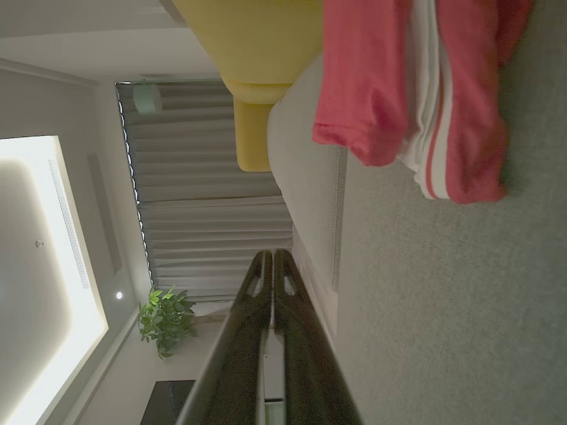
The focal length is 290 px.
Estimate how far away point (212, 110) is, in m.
3.439
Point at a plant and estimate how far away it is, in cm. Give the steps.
Position in the image: (166, 313)
Edge pixels: (164, 294), (168, 356)
Apparent size = √((168 − 164)² + (356 − 294)²) = 62 px
Actual size ≈ 72.9 cm
Depth = focal length × actual size / apparent size = 290 × 72.9 / 62 = 341.0 cm
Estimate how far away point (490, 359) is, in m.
0.141
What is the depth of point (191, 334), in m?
3.718
